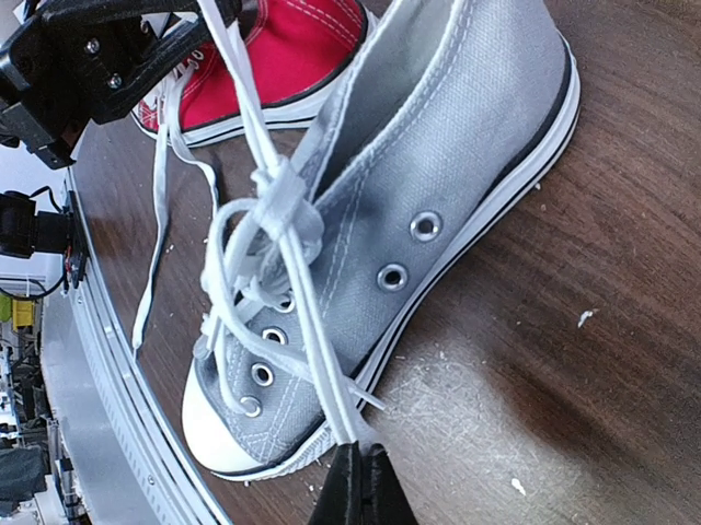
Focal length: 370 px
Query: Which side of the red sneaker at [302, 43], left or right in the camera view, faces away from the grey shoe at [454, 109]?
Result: left
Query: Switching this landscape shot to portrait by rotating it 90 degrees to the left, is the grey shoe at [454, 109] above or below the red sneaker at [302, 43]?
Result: above
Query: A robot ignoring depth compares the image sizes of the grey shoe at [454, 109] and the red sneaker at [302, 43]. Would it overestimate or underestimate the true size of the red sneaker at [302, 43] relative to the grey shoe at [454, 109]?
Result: underestimate
